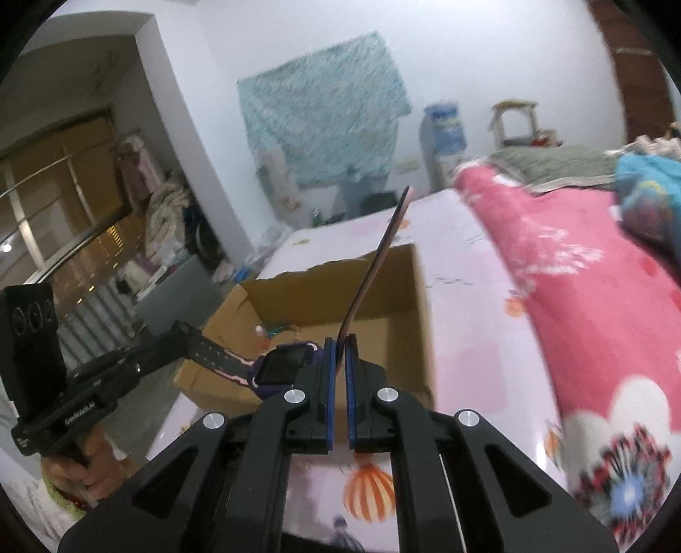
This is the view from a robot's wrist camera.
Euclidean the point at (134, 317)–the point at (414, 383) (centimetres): 254.9
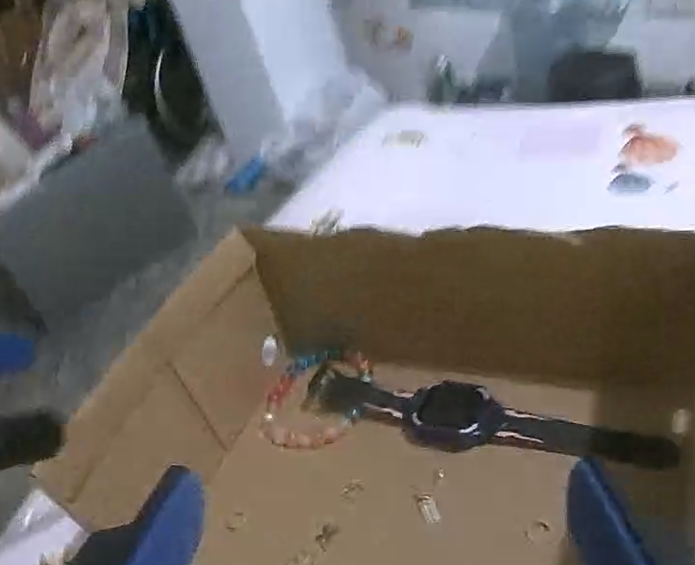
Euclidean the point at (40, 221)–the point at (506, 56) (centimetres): 160.0
